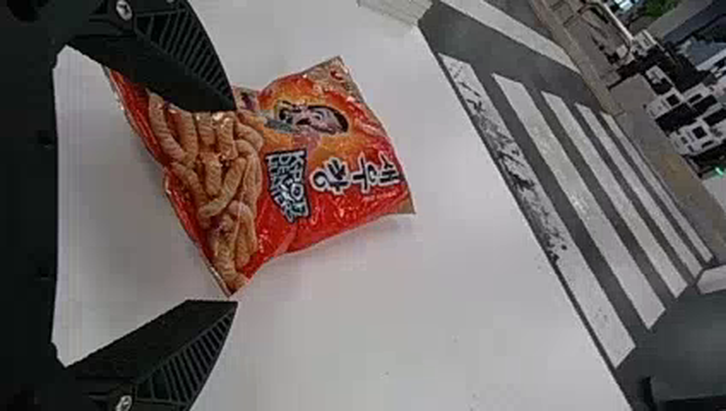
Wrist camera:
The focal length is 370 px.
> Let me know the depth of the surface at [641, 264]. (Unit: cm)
About 298.0 centimeters from the camera.
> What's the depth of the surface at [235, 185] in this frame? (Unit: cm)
It's roughly 21.4 centimeters from the lens.
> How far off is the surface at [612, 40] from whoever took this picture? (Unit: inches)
343.7 inches.
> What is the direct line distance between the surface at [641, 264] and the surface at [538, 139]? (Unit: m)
About 1.305 meters apart.
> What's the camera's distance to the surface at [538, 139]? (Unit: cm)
Close to 302.9 centimeters.
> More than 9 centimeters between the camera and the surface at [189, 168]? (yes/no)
Yes
